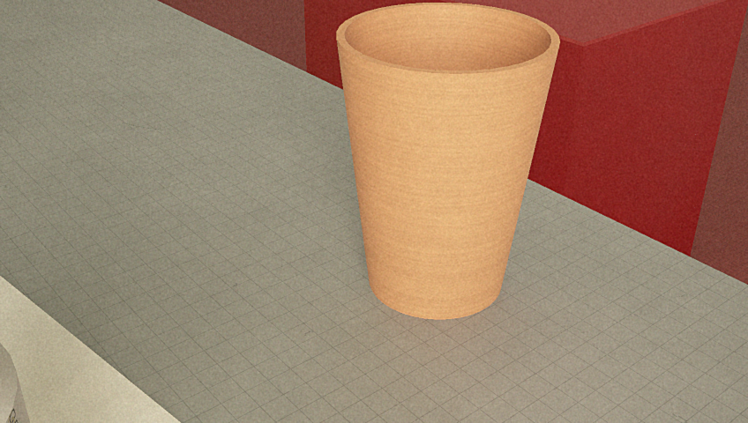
Tell me how far into the scene the cup @ (442, 145) sits, measured from the camera. Measure in meters. Digits only.
0.289

Tell me how far into the scene the spot at pixel (22, 235) sits, measured from the camera. Measure in meters. Digits only.
0.390

Tell me how far into the scene the spot at pixel (483, 62) sits, measured from the camera. Measure in meters. Digits only.
0.344

Tell me how far into the scene the spot at pixel (428, 120) sits, measured from the camera. Measure in meters. Digits only.
0.284

Tell me how far into the scene the spot at pixel (213, 237) sits, measured from the camera. Measure in meters. Digits only.
0.390

Tell me how far into the scene the spot at pixel (510, 183) sits, measured from the camera. Measure in meters. Digits only.
0.309

